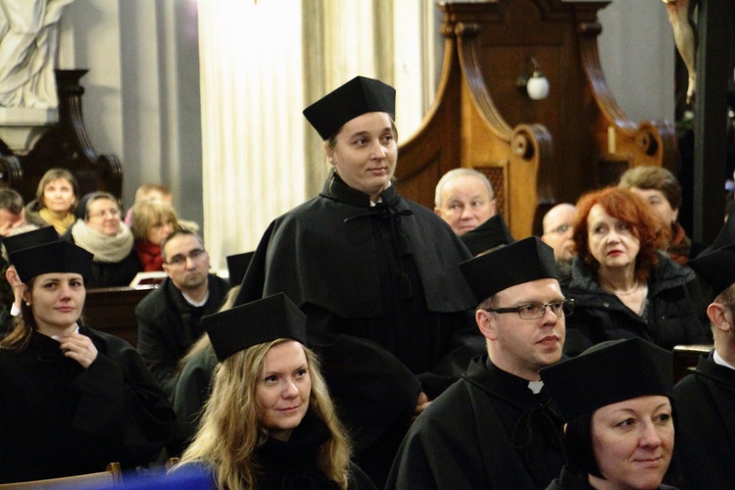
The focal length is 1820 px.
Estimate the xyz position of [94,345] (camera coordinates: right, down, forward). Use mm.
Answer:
(-1088, 400, 7250)

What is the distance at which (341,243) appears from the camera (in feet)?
21.5

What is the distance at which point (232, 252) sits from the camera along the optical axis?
14953mm

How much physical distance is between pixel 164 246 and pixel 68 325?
107 inches

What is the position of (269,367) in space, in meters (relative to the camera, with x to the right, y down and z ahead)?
(-0.28, 0.35, 5.29)

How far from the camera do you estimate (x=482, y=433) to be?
5430 mm

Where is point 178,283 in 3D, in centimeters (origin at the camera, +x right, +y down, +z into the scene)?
(-101, 21, 969)

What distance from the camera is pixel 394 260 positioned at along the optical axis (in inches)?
259

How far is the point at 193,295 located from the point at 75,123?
891 cm

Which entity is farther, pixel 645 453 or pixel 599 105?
pixel 599 105

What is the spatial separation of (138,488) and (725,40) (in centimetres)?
682

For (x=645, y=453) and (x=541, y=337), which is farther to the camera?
(x=541, y=337)

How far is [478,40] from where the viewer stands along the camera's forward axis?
12335mm

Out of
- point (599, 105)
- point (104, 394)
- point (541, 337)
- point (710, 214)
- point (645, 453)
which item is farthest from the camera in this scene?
point (599, 105)

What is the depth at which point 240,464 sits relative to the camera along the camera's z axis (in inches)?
203

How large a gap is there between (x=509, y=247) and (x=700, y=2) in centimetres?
353

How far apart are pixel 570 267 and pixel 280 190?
612 cm

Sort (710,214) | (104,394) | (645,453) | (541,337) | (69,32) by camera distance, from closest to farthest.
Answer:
1. (645,453)
2. (541,337)
3. (104,394)
4. (710,214)
5. (69,32)

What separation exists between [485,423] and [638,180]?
449cm

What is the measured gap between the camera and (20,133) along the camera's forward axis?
1825 cm

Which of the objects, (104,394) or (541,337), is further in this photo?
(104,394)

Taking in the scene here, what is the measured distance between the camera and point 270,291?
6.49 m

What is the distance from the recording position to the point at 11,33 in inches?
716
